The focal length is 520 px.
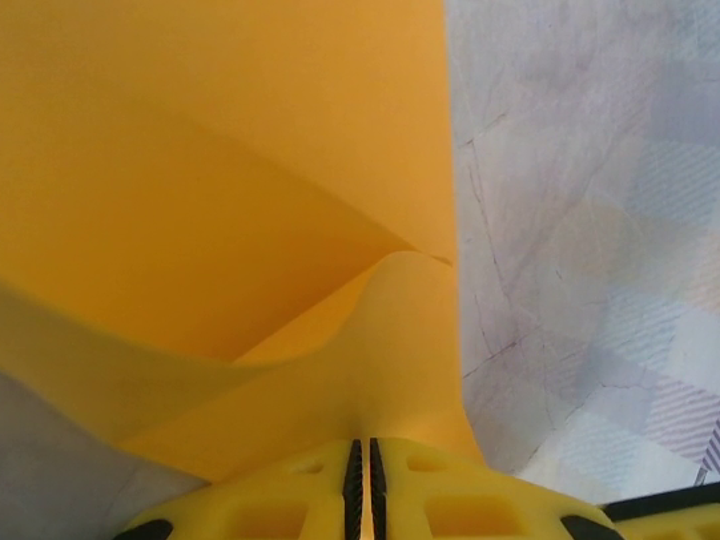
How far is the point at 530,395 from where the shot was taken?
0.147 m

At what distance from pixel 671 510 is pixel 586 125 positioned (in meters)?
0.090

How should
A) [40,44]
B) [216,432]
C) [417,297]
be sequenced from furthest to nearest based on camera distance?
[417,297]
[216,432]
[40,44]

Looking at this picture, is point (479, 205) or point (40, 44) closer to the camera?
point (40, 44)

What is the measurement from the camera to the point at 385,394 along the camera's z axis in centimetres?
9.1

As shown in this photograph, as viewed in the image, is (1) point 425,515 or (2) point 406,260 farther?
(2) point 406,260

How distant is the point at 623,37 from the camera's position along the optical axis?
12.4cm

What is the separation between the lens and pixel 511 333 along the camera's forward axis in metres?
0.127

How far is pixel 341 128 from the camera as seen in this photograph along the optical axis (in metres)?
0.069

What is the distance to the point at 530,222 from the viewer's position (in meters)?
0.117

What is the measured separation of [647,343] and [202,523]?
0.218 meters

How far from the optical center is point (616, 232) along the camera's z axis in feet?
0.520

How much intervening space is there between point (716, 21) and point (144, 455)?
20.5 cm

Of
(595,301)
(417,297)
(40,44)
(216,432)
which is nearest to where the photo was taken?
(40,44)

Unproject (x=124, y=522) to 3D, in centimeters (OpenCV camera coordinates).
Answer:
(-2.9, 3.1, 6.5)

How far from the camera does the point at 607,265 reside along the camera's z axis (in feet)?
0.530

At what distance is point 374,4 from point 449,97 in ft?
0.073

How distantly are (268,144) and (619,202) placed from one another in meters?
0.126

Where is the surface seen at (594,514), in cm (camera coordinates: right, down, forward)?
(2.9, 3.0, 6.4)

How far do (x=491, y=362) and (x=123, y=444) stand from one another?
0.086 meters

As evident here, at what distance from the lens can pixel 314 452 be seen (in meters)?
0.081

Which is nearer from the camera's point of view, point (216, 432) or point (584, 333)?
point (216, 432)

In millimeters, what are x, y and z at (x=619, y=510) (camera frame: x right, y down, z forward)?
(60, 55, 120)
